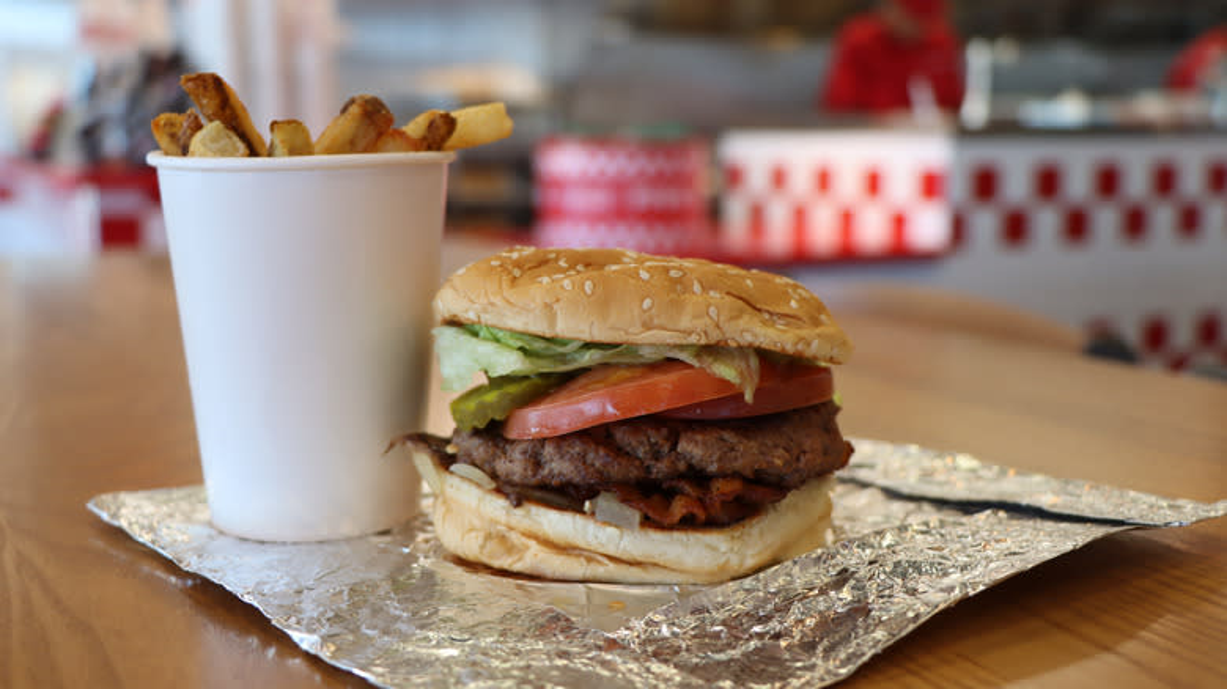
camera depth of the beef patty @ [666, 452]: 47.4 centimeters
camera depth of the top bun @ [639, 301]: 45.6 centimeters
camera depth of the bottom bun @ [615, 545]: 46.3 centimeters
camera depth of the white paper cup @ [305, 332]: 47.2 centimeters
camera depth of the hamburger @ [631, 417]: 47.3 centimeters
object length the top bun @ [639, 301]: 10.7 centimeters
